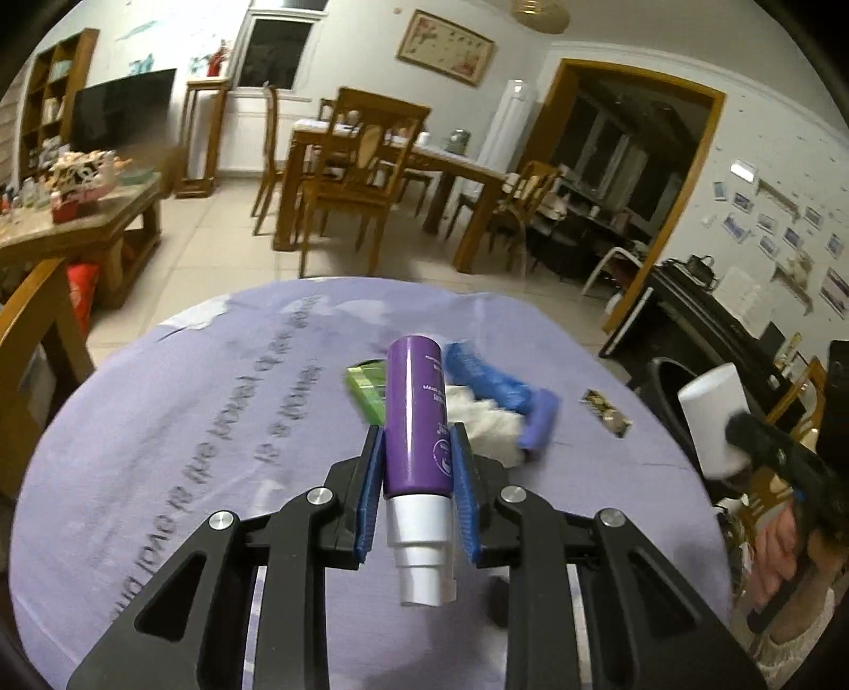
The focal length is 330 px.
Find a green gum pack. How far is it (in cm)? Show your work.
Pixel: (363, 390)
Opposite edges: (364, 418), (365, 361)
Size in the image = sqrt((365 - 364)^2 + (418 - 361)^2) = 57 px
Actual size: about 3.8 cm
Distance from the camera = focal length * actual size / size in the image = 330 * 3.8 / 57 = 22.0 cm
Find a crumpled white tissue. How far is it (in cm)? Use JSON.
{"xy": [491, 422], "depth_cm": 19.2}
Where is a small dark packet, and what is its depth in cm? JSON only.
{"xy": [607, 416], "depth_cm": 27.9}
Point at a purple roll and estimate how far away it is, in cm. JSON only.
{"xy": [541, 424], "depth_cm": 23.8}
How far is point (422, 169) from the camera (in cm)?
170.0
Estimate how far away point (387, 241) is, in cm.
233.1
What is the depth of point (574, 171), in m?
3.700
